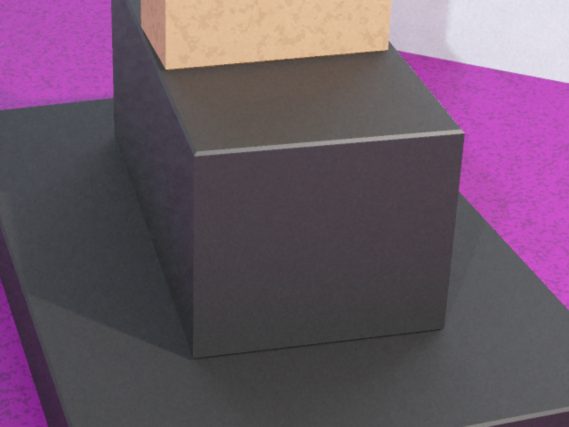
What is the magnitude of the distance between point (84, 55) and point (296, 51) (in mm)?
236

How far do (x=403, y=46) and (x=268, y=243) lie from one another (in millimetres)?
283

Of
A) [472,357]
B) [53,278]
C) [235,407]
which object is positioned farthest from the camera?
[53,278]

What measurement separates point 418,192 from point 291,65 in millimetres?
55

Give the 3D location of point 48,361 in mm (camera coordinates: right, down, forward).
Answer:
(-62, 39, 379)

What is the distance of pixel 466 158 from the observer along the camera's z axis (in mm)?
546

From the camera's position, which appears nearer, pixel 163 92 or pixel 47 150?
pixel 163 92

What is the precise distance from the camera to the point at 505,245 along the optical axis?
44.0 centimetres

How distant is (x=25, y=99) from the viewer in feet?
1.898

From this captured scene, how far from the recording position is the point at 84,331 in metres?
0.391

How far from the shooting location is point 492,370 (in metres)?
0.382

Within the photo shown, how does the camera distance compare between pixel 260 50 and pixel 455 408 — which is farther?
pixel 260 50

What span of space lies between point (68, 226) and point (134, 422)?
100 mm

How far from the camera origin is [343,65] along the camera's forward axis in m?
0.401

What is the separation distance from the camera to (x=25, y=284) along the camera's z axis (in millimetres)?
411

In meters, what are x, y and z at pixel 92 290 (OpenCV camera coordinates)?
(-0.054, 0.022, 0.409)

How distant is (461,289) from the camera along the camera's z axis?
41.7 centimetres
